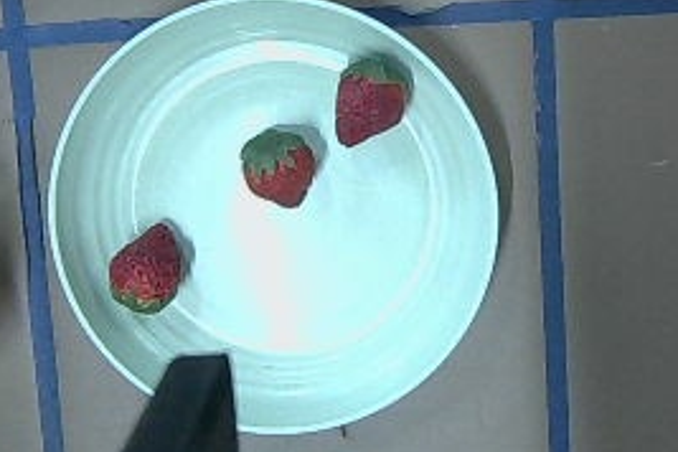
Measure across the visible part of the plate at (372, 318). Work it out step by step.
Real size ≈ 19.8 cm
Opposite edges: (65, 127), (485, 293)
Apparent size = sqrt((485 - 65)^2 + (293 - 127)^2) = 452 px
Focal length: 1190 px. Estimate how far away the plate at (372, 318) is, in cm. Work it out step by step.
Depth = focal length * real size / apparent size = 1190 * 19.8 / 452 = 52.1 cm
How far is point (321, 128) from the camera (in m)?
0.535
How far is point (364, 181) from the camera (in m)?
0.537
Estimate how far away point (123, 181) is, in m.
0.535
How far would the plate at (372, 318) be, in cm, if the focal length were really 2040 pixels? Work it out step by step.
Depth = focal length * real size / apparent size = 2040 * 19.8 / 452 = 89.4 cm
